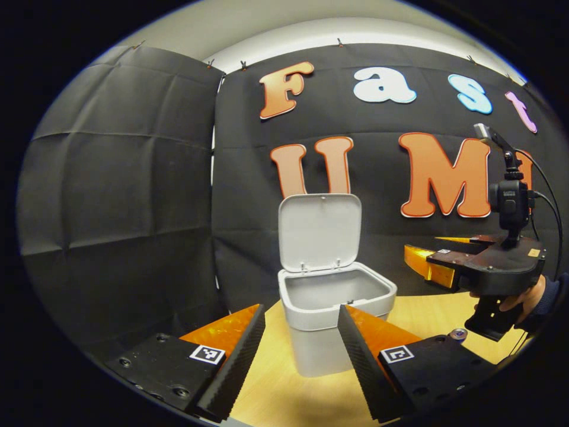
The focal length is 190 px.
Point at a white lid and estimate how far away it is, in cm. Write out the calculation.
Location: (318, 217)
Edges: (278, 233), (360, 231)
Size in pixels = sqrt((360 - 278)^2 + (233 - 231)^2) = 82 px
Actual size: about 21.9 cm
Depth = focal length * actual size / size in pixels = 190 * 21.9 / 82 = 50.7 cm
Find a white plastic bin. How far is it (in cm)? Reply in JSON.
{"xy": [326, 280], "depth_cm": 50.4}
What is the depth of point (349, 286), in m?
0.514
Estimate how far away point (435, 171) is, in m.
0.516
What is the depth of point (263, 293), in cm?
86.4
